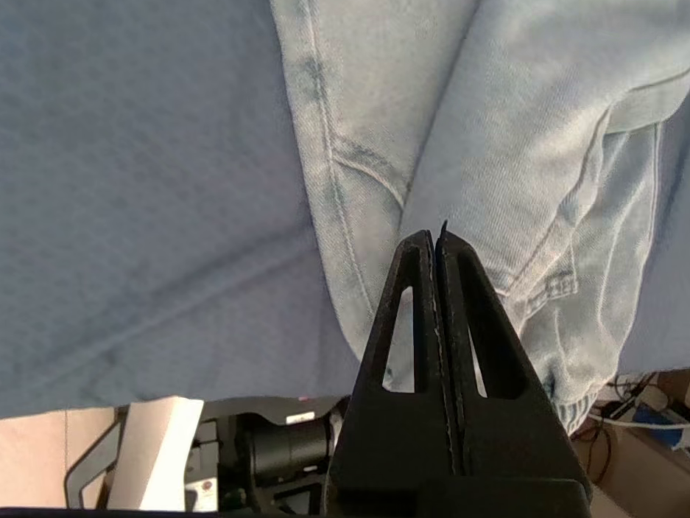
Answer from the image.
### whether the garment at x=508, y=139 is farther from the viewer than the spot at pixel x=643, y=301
No

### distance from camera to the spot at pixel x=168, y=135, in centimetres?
22.2 centimetres

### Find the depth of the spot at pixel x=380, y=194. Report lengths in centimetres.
26.6 centimetres

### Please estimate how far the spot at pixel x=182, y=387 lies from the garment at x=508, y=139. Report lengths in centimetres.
23.1 centimetres

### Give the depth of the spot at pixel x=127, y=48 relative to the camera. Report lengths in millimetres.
207 millimetres

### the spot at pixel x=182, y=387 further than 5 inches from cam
Yes

